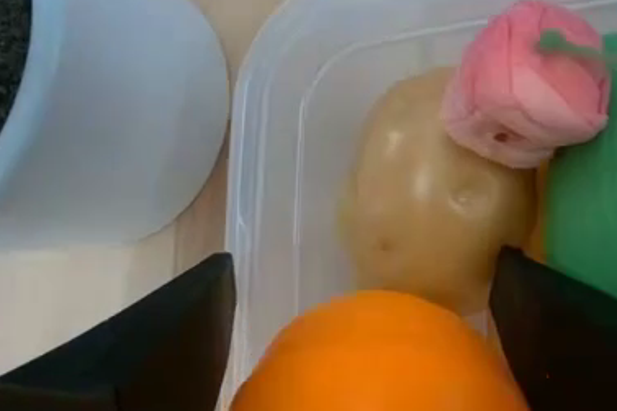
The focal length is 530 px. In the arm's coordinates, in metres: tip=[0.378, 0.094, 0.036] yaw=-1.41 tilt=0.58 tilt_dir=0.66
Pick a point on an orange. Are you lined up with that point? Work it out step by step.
Orange: pixel (378, 382)
Where the gripper would land: (361, 276)
Error right in the picture ≈ 0.010 m
Error up in the picture ≈ -0.014 m
Picture right, in the arm's axes = (cos(yaw), sin(yaw)) = (cos(-1.41), sin(-1.41)) = (0.160, -0.987)
Picture up, in the arm's axes = (-sin(yaw), cos(yaw)) = (0.987, 0.160)
Move = error right · picture right + error up · picture up = 0.010 · (0.160, -0.987) + (-0.014) · (0.987, 0.160) = (-0.012, -0.012) m
New position = tip + move = (0.378, 0.094) + (-0.012, -0.012) = (0.366, 0.082) m
Distance to move = √((-0.012)² + (-0.012)²) = 0.017 m
Lined up (within 0.02 m)? 0.017 < 0.02, so yes
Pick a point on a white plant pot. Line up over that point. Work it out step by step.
White plant pot: pixel (28, 99)
Where the gripper would land: (361, 276)
Error right in the picture ≈ -0.054 m
Error up in the picture ≈ 0.033 m
Picture right, in the arm's axes = (cos(yaw), sin(yaw)) = (cos(-1.41), sin(-1.41)) = (0.160, -0.987)
Picture up, in the arm's axes = (-sin(yaw), cos(yaw)) = (0.987, 0.160)
Move = error right · picture right + error up · picture up = -0.054 · (0.160, -0.987) + 0.033 · (0.987, 0.160) = (0.024, 0.059) m
New position = tip + move = (0.378, 0.094) + (0.024, 0.059) = (0.402, 0.153) m
Distance to move = √(0.024² + 0.059²) = 0.064 m
Lined up already (within 0.02 m)? 0.064 ≥ 0.02, so no
